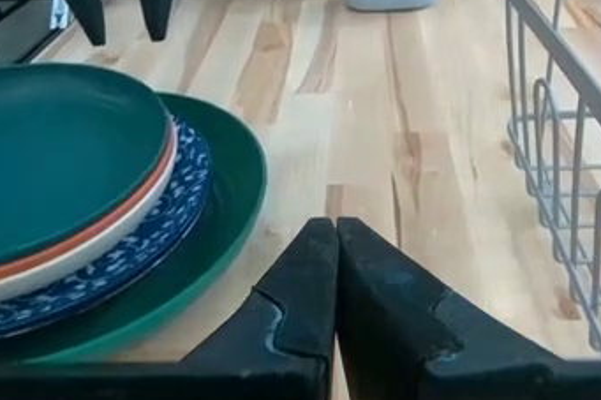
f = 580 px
Operator: the move, not forward, that aims the claw at the blue-and-white floral plate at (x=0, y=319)? A rough figure will do.
Robot: Adjust 6in to the left and 4in down.
Operator: how far is the blue-and-white floral plate in front of gripper along the direction its pointing
A rough figure will do.
Robot: 4in more.
